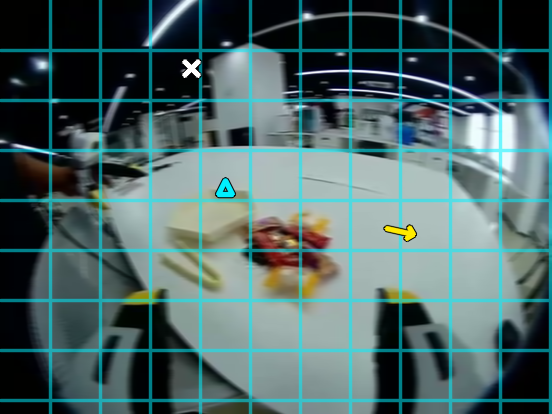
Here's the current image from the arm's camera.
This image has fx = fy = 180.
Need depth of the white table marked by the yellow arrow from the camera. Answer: about 11.8 inches
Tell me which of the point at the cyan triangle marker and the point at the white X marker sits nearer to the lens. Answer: the point at the cyan triangle marker
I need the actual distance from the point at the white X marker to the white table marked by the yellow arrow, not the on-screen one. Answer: about 194.8 inches
